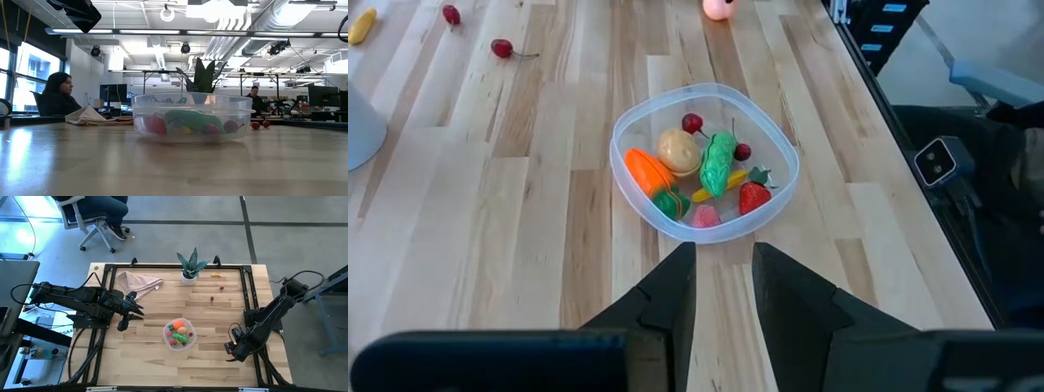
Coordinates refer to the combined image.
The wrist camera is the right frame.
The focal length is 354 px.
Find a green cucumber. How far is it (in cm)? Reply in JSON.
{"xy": [717, 164], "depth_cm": 35.0}
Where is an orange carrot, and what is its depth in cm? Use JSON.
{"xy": [644, 172], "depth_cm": 33.5}
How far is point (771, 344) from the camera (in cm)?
8.9
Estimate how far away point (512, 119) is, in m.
0.404
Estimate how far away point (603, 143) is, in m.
0.402
